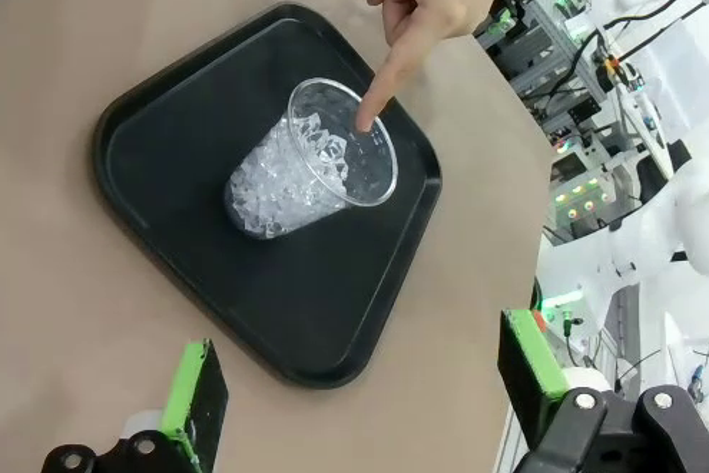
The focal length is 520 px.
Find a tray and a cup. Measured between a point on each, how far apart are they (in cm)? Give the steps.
Tray: pixel (308, 295), depth ~ 39.4 cm
Cup: pixel (314, 166), depth ~ 30.8 cm
Offset across the image ~ 10.0 cm
Depth offset = 39.4 - 30.8 = 8.6 cm
Straight-line distance = sqrt(offset across the image**2 + depth offset**2) = sqrt(10.0**2 + 8.6**2) = 13.2 cm
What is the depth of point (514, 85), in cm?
244.2
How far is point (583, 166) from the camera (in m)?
2.447
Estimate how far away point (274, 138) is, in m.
0.330
